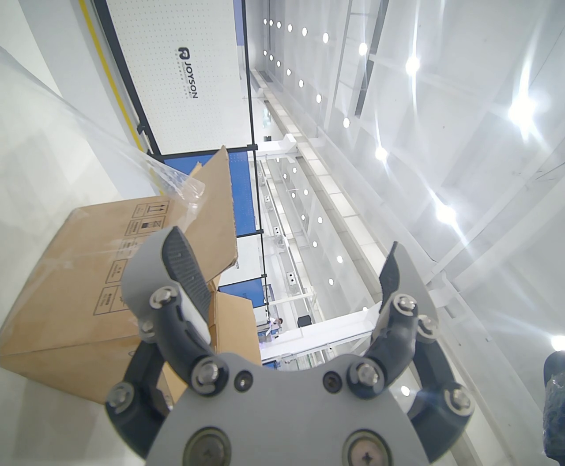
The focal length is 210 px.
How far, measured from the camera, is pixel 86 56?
1.261 meters

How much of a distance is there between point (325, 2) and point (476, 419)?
14911 mm

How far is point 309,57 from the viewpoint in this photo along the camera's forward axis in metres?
9.721

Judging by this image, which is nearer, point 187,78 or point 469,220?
point 187,78

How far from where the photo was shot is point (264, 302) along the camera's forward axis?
5.012 metres

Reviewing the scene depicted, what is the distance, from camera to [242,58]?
179.6 cm

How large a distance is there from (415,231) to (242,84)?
23.396ft

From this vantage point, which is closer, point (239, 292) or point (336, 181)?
point (239, 292)

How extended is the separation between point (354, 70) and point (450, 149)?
487.2 centimetres

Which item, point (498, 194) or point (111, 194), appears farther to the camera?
point (498, 194)

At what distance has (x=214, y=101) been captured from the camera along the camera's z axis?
1993mm

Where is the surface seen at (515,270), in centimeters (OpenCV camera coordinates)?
(539.2, 90.3, 458.8)

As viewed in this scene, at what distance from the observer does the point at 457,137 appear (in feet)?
17.474

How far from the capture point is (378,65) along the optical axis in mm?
6960

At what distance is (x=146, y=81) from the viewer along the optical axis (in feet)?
5.699

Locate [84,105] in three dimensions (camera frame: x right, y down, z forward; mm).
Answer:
(-1299, -815, 1244)

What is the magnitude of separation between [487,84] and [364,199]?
4.807 meters
